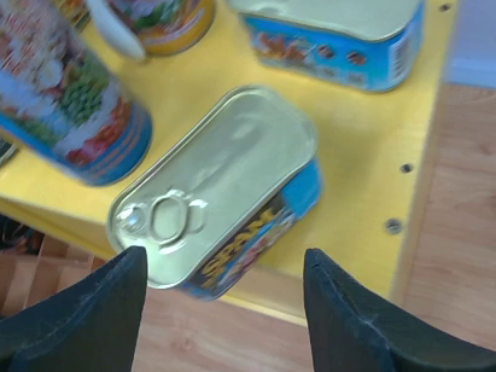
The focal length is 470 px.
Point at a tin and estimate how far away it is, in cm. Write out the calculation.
Location: (235, 184)
Endpoints: (175, 146), (271, 246)
Size in pixels = √((271 − 175)² + (246 − 146)²) = 139 px
Physical size ≈ 6.7 cm
Distance from the camera = focal length × physical size / size in pixels = 470 × 6.7 / 139 = 22.7 cm
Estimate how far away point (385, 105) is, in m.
0.25
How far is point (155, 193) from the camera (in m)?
0.22
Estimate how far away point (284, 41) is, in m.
0.25
